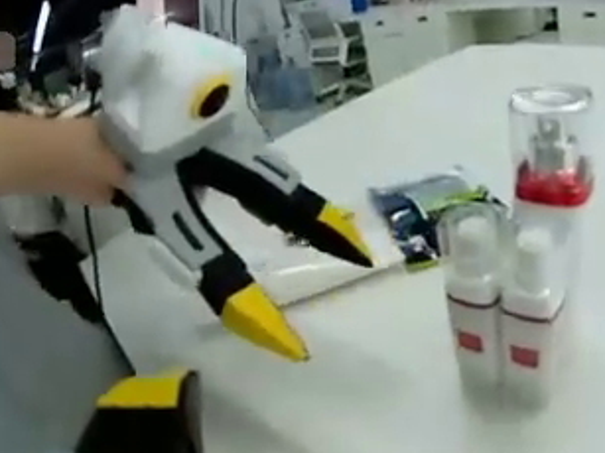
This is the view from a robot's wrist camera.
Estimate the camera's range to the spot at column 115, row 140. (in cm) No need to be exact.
21 cm
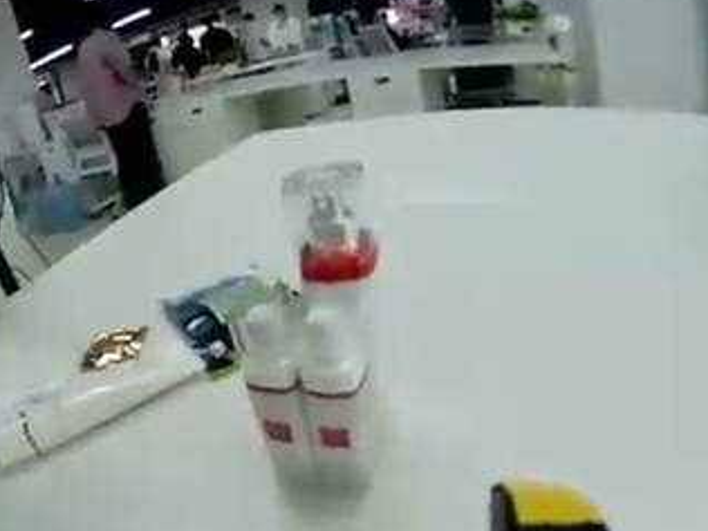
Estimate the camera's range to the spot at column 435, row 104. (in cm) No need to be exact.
260 cm
